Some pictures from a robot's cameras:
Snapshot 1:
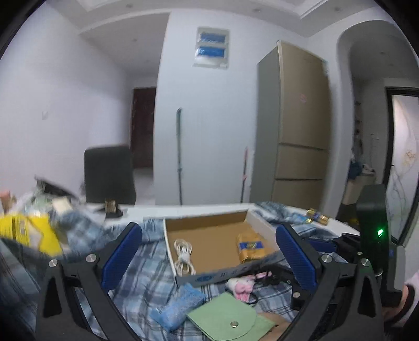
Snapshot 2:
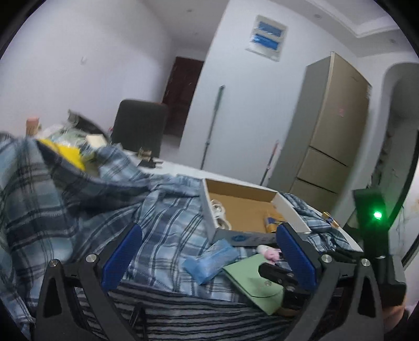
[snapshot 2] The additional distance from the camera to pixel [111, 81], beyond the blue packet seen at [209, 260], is 1.40 meters.
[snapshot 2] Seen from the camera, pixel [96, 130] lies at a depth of 0.44 meters.
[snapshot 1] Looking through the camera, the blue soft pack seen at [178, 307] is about 0.16 meters away.
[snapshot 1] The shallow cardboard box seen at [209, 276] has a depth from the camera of 0.23 meters.
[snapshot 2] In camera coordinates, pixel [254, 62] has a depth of 1.18 meters.
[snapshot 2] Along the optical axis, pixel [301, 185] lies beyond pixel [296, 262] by 0.99 meters.
